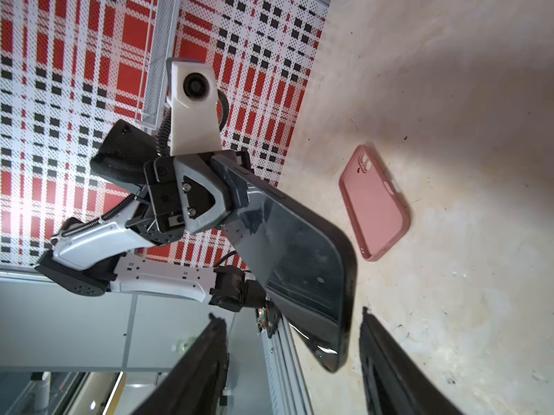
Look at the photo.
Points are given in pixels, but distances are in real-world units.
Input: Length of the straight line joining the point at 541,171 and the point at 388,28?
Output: 12.1 inches
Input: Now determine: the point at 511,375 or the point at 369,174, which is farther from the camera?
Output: the point at 369,174
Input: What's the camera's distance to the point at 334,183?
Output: 15.9 inches
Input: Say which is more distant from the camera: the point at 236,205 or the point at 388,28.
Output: the point at 388,28
